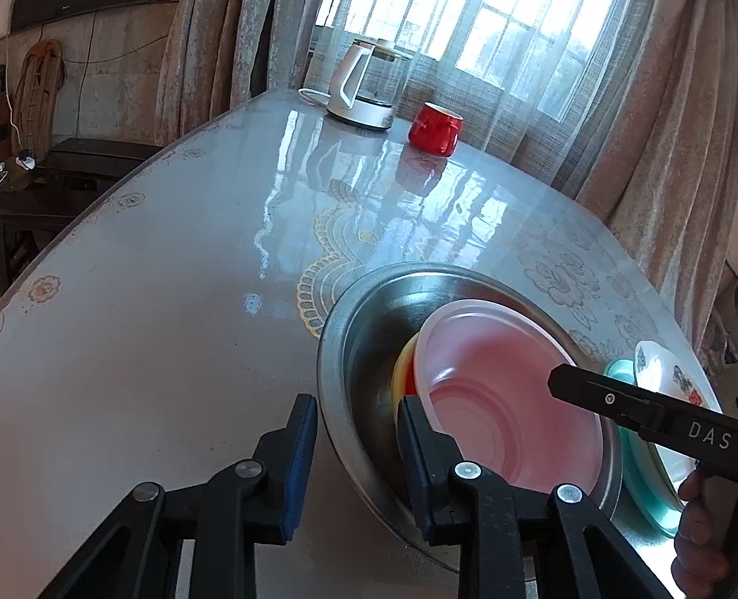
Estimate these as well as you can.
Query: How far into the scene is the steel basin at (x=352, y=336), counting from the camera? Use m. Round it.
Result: That's 0.15 meters.
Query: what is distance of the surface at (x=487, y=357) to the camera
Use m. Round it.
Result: The depth is 0.19 meters.
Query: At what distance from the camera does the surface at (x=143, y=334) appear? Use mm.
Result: Depth: 163 millimeters.
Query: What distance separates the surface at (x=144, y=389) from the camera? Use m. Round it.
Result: 0.14 meters or so.
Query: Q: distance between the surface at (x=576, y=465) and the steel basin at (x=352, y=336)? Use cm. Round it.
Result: Straight line: 13 centimeters.
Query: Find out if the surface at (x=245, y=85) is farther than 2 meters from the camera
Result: No
